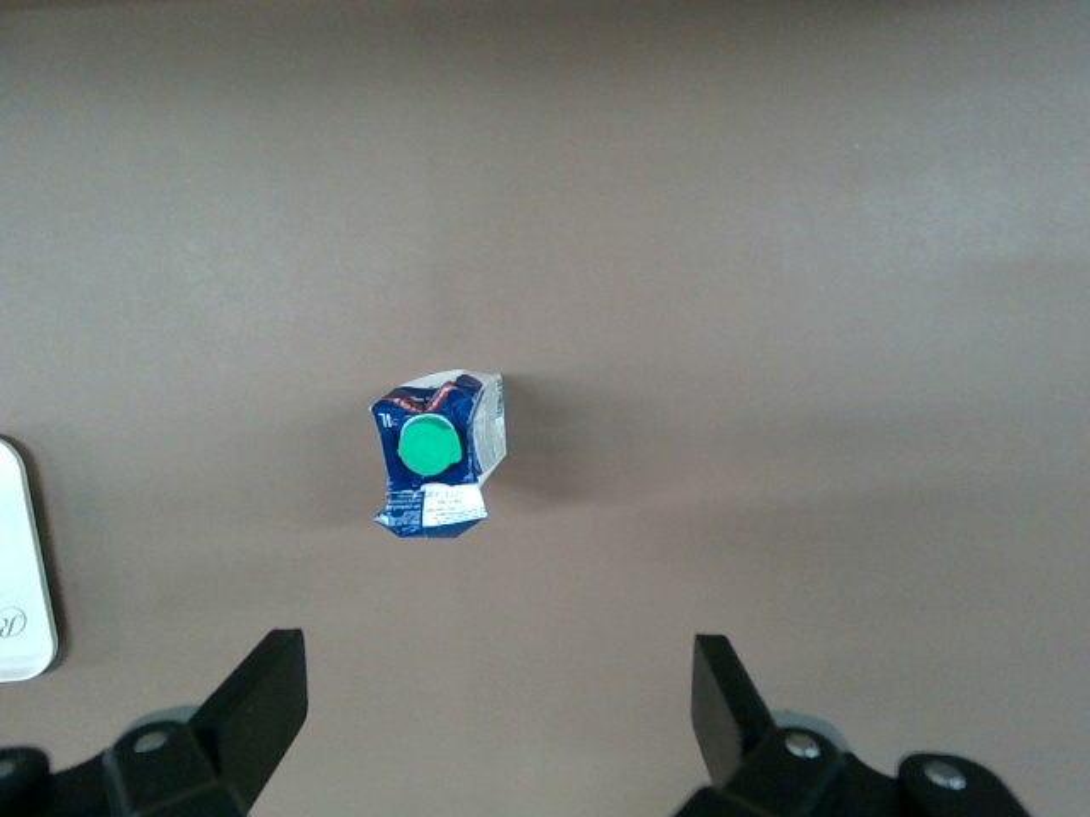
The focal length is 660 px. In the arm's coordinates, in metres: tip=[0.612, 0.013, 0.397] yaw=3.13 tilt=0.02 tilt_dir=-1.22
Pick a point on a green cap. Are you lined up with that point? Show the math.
Green cap: pixel (430, 446)
Spot straight below the gripper: (535, 435)
Offset right in the picture: about -0.053 m
Offset up in the picture: about 0.021 m
Picture right, in the arm's axes = (cos(yaw), sin(yaw)) = (cos(3.13), sin(3.13)) = (-1.000, 0.012)
Picture up, in the arm's axes = (-sin(yaw), cos(yaw)) = (-0.012, -1.000)
Move = offset right * picture right + offset up * picture up = -0.053 * (-1.000, 0.012) + 0.021 * (-0.012, -1.000) = (0.053, -0.022) m
Goal = tip + move = (0.612, 0.013) + (0.053, -0.022) = (0.665, -0.009) m
Distance to move = sqrt(0.053^2 + (-0.022)^2) = 0.057 m
Lined up (within 0.02 m)? 0.057 >= 0.02, so no
